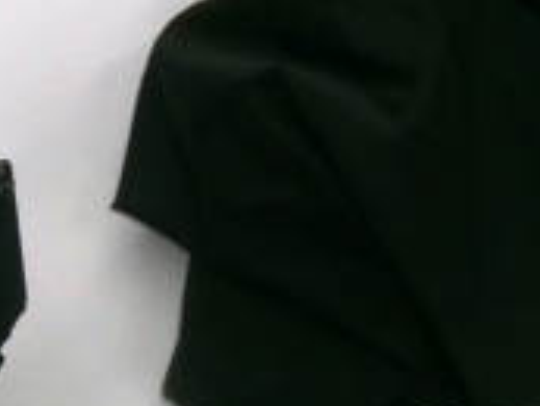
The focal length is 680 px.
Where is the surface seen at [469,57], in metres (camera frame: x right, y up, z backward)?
(0.052, 0.038, -0.176)

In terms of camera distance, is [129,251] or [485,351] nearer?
[485,351]

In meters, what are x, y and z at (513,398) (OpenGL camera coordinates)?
(0.061, -0.049, -0.177)

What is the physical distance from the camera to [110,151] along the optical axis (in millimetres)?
235

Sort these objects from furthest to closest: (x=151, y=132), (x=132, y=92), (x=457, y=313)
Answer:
(x=132, y=92) > (x=151, y=132) > (x=457, y=313)

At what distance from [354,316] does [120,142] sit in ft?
0.355

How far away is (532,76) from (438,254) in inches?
2.21

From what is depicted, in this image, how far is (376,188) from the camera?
0.545ft

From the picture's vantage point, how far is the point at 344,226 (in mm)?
174

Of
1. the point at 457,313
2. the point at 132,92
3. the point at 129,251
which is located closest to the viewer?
the point at 457,313

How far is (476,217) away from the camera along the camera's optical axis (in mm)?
174

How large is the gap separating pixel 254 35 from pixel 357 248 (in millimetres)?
66

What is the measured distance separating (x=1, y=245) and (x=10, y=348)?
0.131 metres

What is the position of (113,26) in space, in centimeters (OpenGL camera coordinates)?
(-6.2, 7.0, -26.3)

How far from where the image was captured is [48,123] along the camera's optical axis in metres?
0.241

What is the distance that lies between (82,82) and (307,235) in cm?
12.0

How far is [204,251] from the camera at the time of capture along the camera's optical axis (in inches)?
7.41

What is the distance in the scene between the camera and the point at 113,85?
0.249m

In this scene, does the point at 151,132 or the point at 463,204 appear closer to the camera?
the point at 463,204

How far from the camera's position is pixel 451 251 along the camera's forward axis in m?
0.172

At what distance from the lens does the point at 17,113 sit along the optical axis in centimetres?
24.2

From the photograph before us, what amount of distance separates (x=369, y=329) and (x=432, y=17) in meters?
0.082

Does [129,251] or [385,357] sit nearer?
[385,357]
